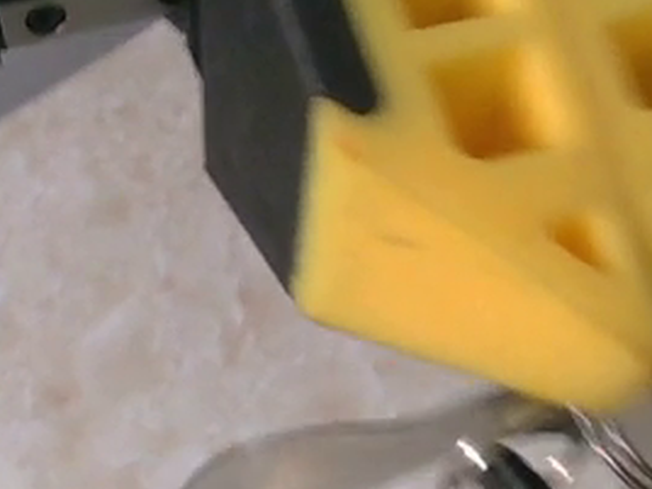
(1) Do you think the surface at [125, 353] or the surface at [242, 42] is closer to the camera?
Solution: The surface at [242, 42].
(2) Do you think the surface at [577, 88] or the surface at [251, 176] is closer to the camera?
Solution: The surface at [577, 88].
(3) Do you think the surface at [208, 431] or the surface at [575, 402] is closer to the camera?
Solution: The surface at [575, 402].
(4) Estimate how far from the lens the surface at [315, 93] is.
Solution: 83 mm.
(5) Measure how far the surface at [251, 176] and the surface at [577, 88] are from each other.
Solution: 38 mm.
